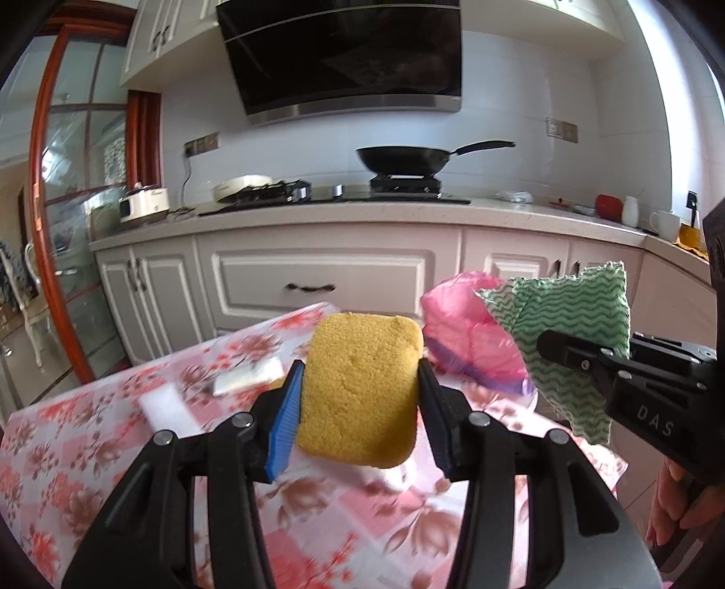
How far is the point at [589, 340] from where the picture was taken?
12.3 centimetres
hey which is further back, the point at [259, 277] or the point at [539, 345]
the point at [259, 277]
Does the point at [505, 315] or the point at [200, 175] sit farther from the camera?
the point at [200, 175]
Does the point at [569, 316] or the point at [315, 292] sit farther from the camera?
the point at [315, 292]
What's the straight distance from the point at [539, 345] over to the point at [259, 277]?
71.4 centimetres
